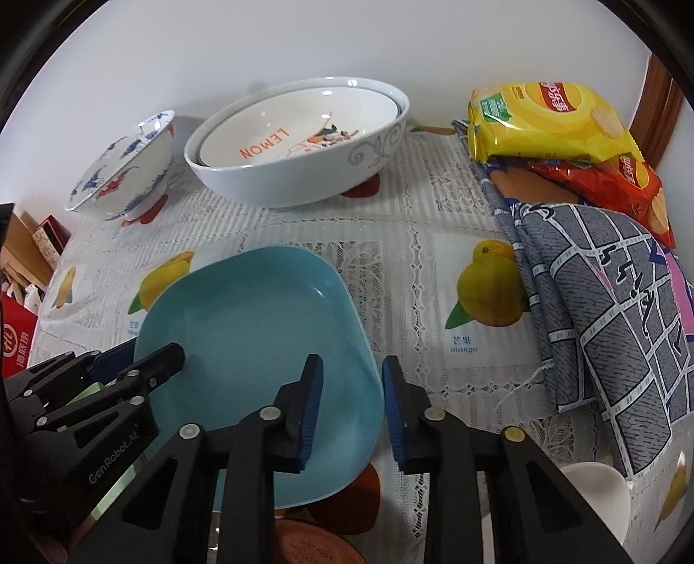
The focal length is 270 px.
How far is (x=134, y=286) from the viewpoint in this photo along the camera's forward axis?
183 mm

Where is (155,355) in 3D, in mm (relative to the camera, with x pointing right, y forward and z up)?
(-112, 118, -34)

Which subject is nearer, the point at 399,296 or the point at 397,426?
the point at 397,426

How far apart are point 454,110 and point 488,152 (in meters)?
0.12

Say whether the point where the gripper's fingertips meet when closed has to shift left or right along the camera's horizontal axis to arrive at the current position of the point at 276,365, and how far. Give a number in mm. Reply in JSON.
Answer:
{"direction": "left", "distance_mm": 45}

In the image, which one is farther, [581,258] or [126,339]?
[126,339]

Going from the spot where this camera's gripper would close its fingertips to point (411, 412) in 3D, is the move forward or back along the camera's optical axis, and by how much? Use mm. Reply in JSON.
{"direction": "back", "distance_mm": 50}

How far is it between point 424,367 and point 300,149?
0.23m

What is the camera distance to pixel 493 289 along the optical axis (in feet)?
0.52

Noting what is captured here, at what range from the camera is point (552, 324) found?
123 millimetres

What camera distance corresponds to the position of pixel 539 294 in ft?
0.45

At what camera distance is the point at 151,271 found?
0.19 meters

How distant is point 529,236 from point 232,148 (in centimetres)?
27.1

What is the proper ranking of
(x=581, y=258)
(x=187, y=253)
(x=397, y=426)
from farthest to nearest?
(x=187, y=253) > (x=581, y=258) > (x=397, y=426)

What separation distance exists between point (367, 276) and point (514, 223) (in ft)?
0.40

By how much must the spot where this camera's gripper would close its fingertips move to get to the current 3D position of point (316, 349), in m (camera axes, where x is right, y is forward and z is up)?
(-0.021, 0.018, 0.006)

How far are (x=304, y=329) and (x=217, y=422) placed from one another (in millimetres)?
78

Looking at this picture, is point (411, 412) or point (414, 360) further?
point (414, 360)

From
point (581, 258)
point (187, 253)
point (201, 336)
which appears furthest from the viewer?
point (187, 253)

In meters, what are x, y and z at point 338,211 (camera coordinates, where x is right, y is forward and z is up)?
(-0.011, 0.202, 0.066)

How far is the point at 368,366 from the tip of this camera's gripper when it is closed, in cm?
1.0

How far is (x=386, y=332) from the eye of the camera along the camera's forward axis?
6.02 inches

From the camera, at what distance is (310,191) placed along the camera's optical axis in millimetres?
171

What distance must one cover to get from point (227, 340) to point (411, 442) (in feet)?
0.41

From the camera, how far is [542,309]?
135 mm

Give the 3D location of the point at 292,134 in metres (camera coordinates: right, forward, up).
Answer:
(-0.066, 0.250, 0.177)

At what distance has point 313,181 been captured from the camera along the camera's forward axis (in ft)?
0.52
